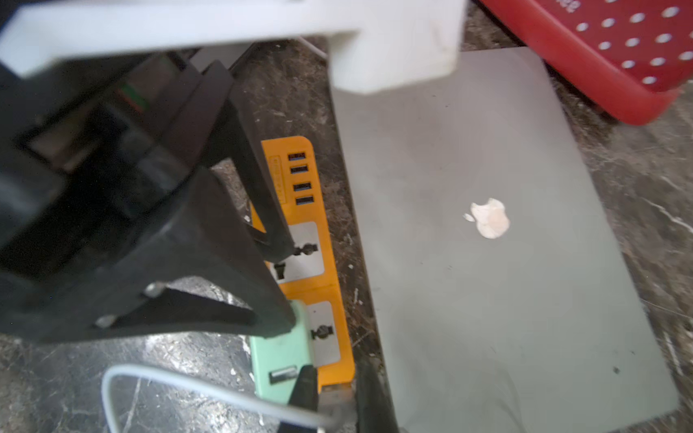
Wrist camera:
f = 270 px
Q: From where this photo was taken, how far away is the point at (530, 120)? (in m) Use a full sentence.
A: The distance between the lens and the point at (530, 120) is 0.255 m.
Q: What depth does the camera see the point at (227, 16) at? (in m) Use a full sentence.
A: Along the camera's viewing axis, the point at (227, 16) is 0.047 m out.
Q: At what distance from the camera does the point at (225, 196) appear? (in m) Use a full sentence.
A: Along the camera's viewing axis, the point at (225, 196) is 0.075 m out.
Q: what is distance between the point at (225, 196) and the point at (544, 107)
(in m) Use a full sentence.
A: distance from the point at (225, 196) to the point at (544, 107) is roughly 0.299 m
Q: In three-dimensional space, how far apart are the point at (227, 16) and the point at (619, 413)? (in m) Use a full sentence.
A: Taking depth into account, the point at (227, 16) and the point at (619, 413) are 0.307 m apart.
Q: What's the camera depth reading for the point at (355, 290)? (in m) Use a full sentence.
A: The camera sees the point at (355, 290) at a depth of 0.206 m.
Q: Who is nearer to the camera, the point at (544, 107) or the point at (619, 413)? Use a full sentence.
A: From the camera's viewpoint, the closer of the point at (544, 107) and the point at (619, 413) is the point at (619, 413).
